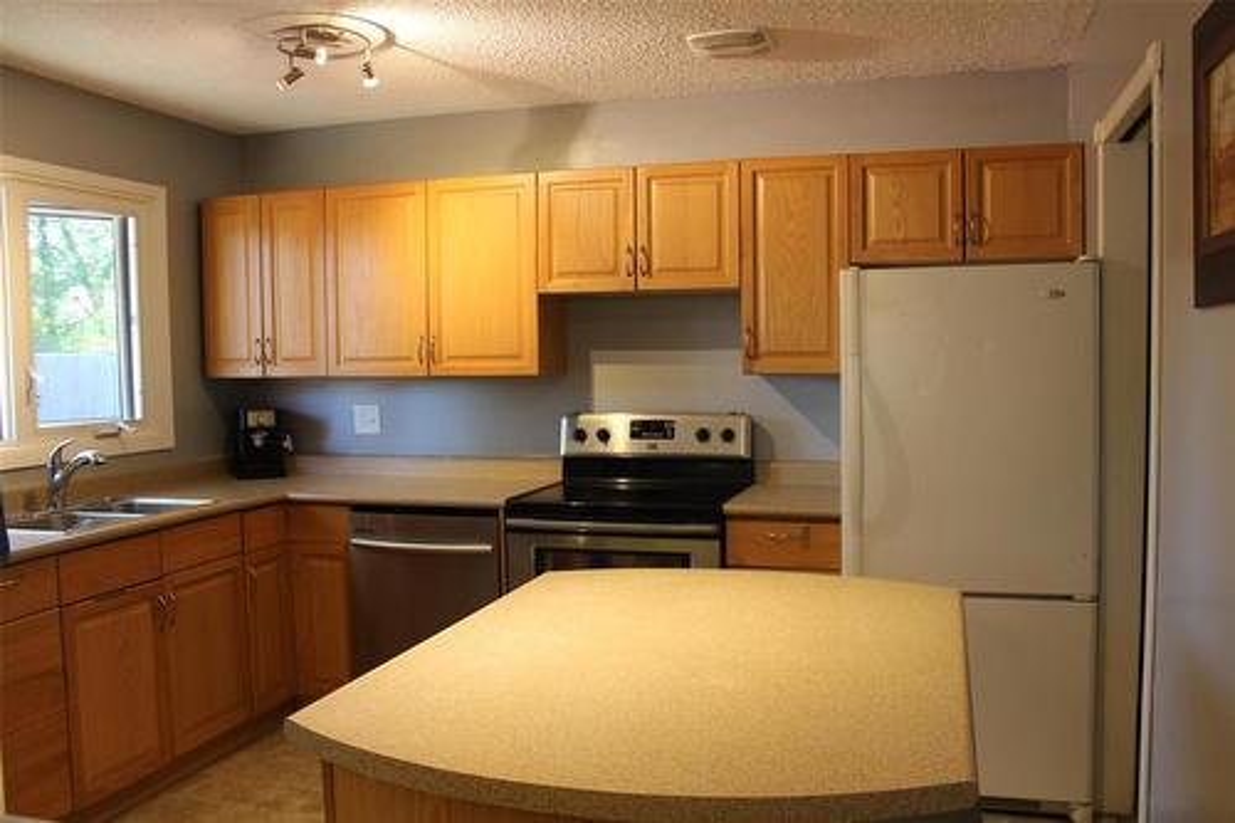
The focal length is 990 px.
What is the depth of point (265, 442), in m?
4.012
